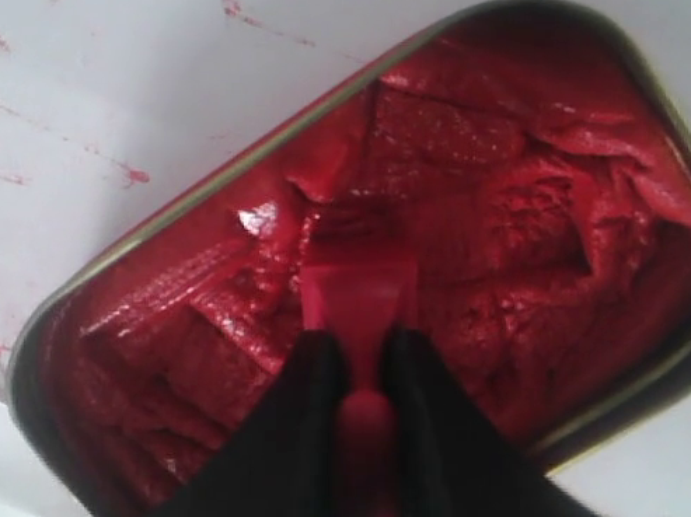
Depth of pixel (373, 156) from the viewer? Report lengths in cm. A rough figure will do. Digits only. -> 12
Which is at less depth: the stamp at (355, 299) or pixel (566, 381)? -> stamp at (355, 299)
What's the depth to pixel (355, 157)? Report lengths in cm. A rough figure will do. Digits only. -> 12
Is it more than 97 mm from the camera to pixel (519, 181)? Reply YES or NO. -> YES
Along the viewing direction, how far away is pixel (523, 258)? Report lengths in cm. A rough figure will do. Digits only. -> 13
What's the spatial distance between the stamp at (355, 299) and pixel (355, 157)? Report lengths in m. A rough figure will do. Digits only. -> 0.03
